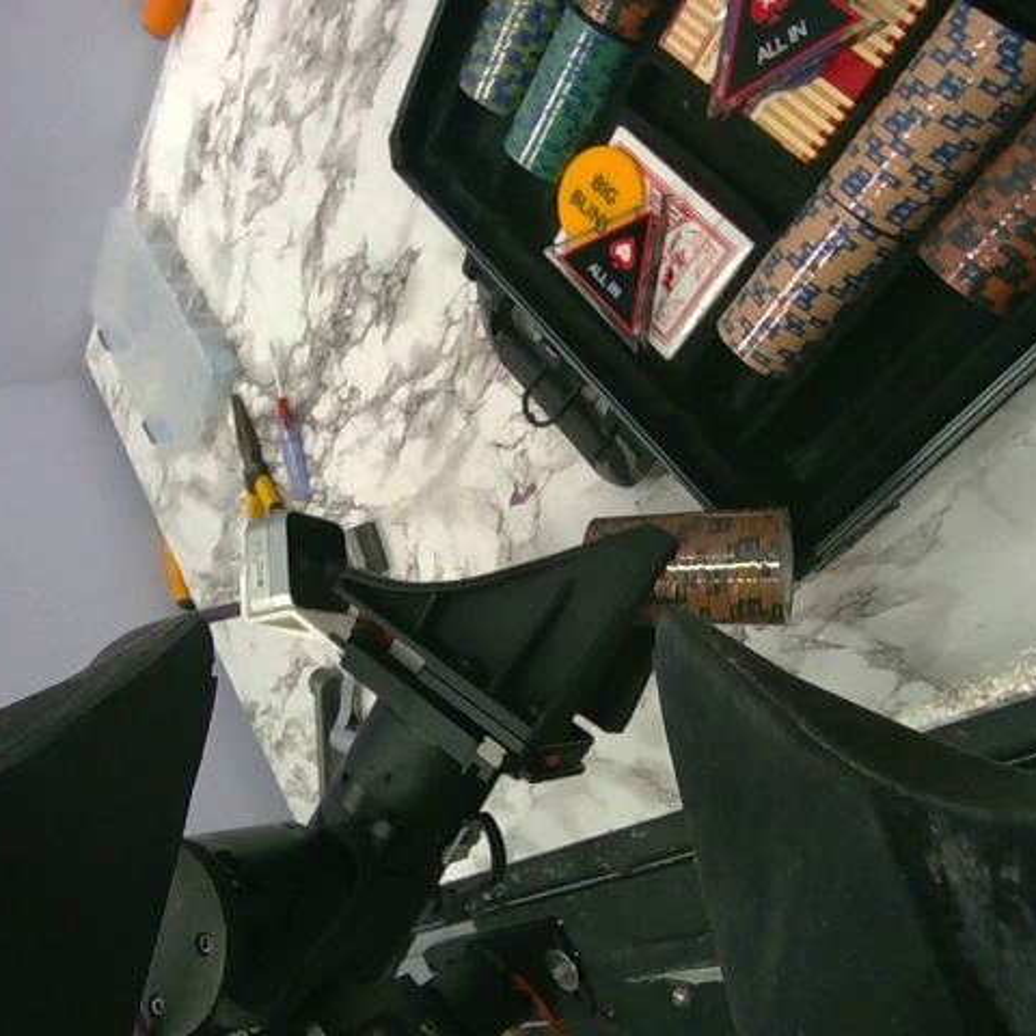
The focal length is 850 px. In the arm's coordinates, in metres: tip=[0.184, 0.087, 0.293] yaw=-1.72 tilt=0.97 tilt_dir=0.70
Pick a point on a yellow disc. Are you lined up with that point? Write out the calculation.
Yellow disc: pixel (601, 184)
Where the gripper would land if it went straight down: (939, 442)
Offset right in the picture: about -0.168 m
Offset up in the picture: about 0.099 m
Picture right, in the arm's axes = (cos(yaw), sin(yaw)) = (cos(-1.72), sin(-1.72)) = (-0.149, -0.989)
Picture up, in the arm's axes = (-sin(yaw), cos(yaw)) = (0.989, -0.149)
Move = offset right * picture right + offset up * picture up = -0.168 * (-0.149, -0.989) + 0.099 * (0.989, -0.149) = (0.123, 0.151) m
New position = tip + move = (0.184, 0.087) + (0.123, 0.151) = (0.307, 0.238) m
Distance to move = sqrt(0.123^2 + 0.151^2) = 0.195 m
Lined up (within 0.02 m)? 0.195 >= 0.02, so no
